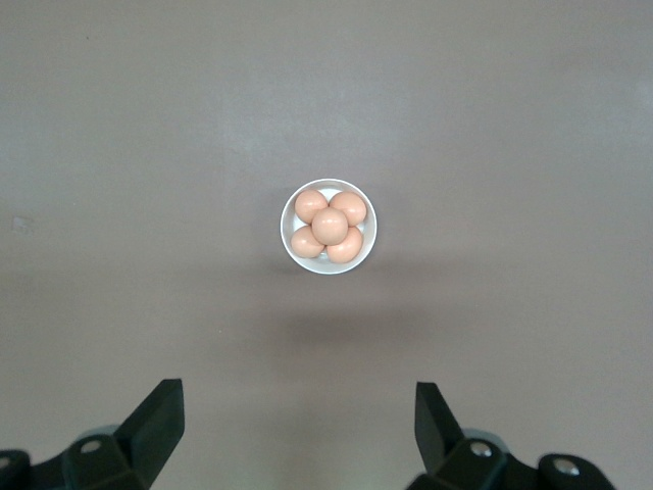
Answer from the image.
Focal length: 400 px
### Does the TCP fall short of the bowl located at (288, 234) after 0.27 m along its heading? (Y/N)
Y

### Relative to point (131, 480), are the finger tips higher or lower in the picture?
higher

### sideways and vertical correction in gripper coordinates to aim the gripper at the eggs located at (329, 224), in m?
0.014 m right and 0.050 m up

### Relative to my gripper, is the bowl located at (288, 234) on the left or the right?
left

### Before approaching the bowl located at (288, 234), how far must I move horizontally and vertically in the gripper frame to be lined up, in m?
0.038 m left and 0.035 m up

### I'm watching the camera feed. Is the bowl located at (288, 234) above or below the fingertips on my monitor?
above

